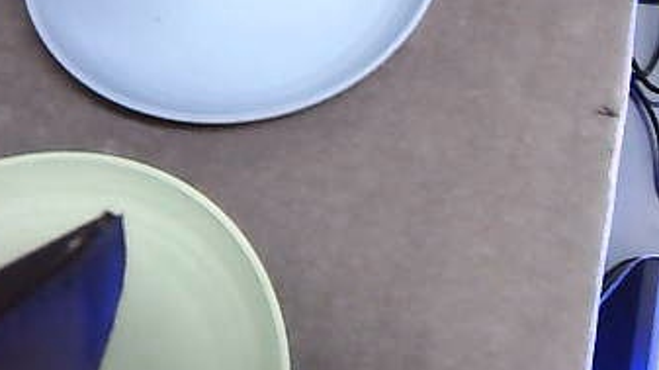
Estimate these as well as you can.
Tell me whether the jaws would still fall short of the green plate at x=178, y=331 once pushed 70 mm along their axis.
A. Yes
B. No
A

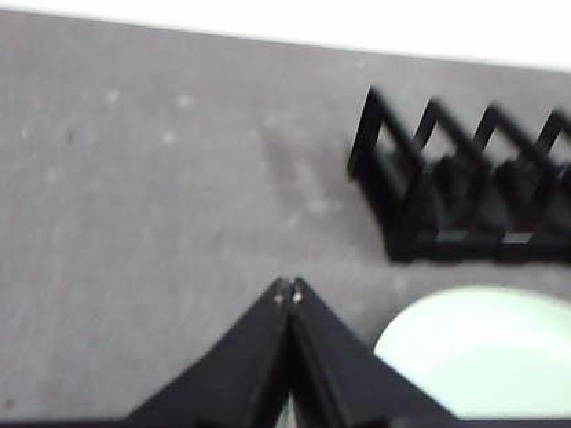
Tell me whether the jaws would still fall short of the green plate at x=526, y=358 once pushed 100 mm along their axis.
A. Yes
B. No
A

